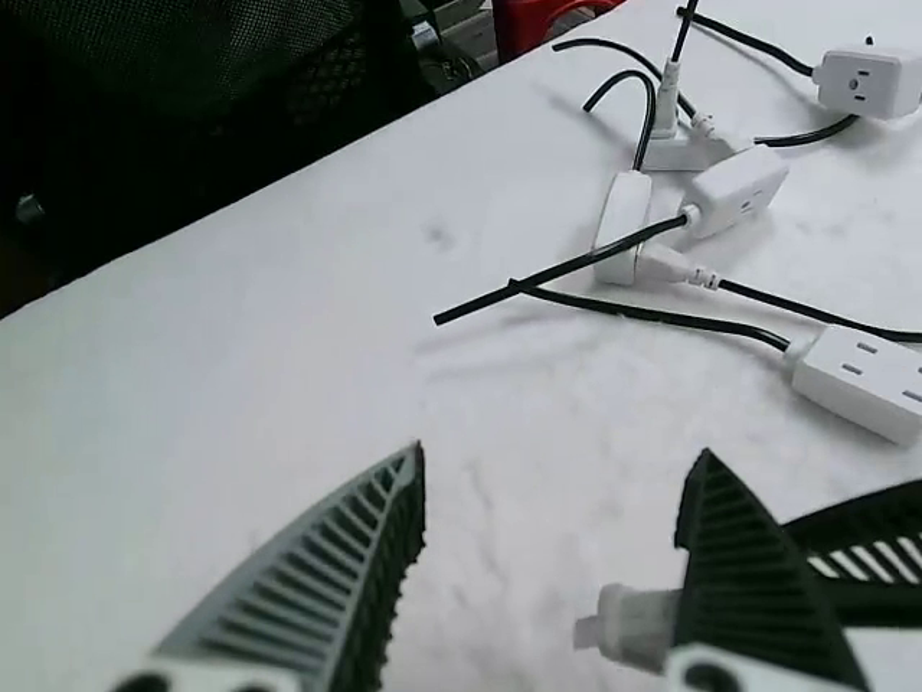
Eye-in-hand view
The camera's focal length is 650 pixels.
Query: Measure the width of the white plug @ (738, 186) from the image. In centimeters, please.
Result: 2.6 cm
